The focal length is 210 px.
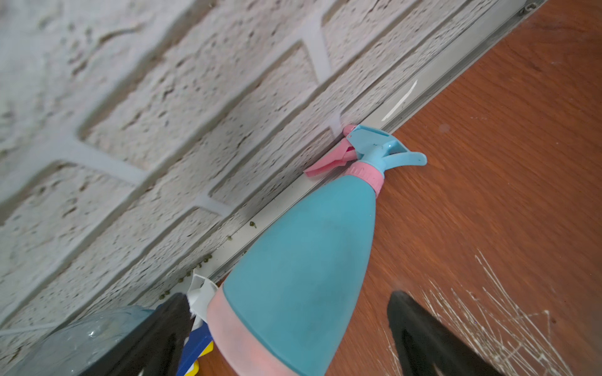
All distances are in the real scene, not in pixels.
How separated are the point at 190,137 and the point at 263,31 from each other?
0.072 m

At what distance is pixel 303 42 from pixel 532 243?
21.3 centimetres

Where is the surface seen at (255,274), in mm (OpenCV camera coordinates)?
(-21, 51, 128)

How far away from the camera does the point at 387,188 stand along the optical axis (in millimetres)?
206

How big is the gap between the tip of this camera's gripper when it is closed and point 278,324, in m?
0.028

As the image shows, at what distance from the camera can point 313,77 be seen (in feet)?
0.506

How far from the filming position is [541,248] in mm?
155

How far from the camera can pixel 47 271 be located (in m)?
0.144

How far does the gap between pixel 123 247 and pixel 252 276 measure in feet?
0.380

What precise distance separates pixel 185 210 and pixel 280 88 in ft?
0.390

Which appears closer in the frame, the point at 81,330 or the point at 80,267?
the point at 80,267

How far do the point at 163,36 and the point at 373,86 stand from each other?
18.1 centimetres

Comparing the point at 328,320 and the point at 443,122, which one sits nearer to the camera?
the point at 328,320

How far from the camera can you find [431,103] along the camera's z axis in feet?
0.713

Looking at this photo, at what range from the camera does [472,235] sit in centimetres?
17.1

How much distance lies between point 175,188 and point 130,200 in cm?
2.7

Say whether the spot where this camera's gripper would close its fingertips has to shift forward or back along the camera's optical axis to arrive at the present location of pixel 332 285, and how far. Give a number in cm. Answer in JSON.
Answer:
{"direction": "forward", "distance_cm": 3.4}

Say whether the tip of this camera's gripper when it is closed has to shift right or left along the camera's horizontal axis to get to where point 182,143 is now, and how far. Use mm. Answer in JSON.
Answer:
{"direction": "left", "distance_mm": 69}

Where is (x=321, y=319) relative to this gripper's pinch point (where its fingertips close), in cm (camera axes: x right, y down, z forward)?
(1.7, 2.1, 2.6)

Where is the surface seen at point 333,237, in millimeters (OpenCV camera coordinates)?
(29, 32, 140)

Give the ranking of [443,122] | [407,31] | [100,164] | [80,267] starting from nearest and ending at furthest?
[100,164] < [80,267] < [407,31] < [443,122]

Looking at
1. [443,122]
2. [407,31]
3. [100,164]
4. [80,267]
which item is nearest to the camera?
[100,164]

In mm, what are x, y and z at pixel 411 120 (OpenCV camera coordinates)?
(126, -62, 219)

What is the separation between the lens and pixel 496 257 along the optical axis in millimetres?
162

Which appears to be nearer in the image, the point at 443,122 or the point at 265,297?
the point at 265,297

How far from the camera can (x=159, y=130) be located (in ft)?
0.390

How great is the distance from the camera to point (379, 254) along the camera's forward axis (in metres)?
0.191
